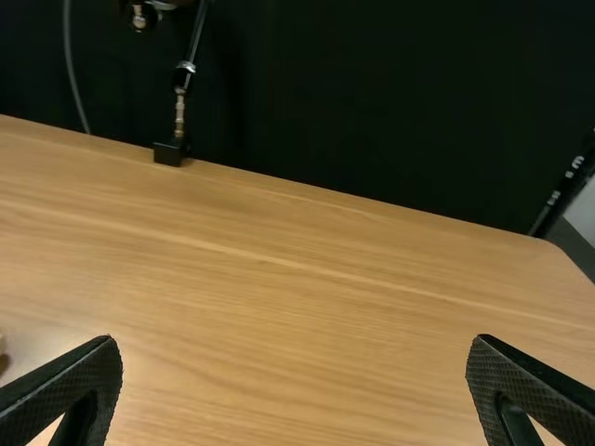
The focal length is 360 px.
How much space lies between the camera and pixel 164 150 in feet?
1.94

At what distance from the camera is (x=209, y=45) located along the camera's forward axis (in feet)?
2.03

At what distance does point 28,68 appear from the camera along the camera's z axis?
2.061 ft

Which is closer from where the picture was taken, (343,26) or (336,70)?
(343,26)

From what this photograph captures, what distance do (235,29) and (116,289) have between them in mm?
470

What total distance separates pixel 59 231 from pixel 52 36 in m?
0.40

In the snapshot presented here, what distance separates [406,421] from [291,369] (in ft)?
0.35

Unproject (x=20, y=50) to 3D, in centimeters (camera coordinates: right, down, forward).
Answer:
(-46.5, -30.0, 61.3)

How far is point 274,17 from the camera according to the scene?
59.0cm

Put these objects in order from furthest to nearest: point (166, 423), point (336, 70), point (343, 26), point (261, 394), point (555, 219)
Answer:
point (555, 219)
point (336, 70)
point (343, 26)
point (261, 394)
point (166, 423)

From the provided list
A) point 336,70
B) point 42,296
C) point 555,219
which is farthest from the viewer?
point 555,219

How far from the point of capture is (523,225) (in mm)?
777

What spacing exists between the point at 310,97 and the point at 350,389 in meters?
0.51

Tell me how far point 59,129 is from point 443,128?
0.70 metres

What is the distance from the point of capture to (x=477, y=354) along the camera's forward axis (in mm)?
90

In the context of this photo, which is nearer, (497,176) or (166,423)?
(166,423)

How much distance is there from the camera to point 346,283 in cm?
43.7

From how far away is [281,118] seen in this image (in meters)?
0.68

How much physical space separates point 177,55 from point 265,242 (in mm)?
380

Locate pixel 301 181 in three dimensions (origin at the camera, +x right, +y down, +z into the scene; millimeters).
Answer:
(21, -88, 745)

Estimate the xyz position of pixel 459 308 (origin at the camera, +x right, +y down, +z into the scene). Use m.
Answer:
(0.207, 0.104, 0.441)

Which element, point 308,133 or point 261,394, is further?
point 308,133

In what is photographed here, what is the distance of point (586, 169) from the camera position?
27.85 inches
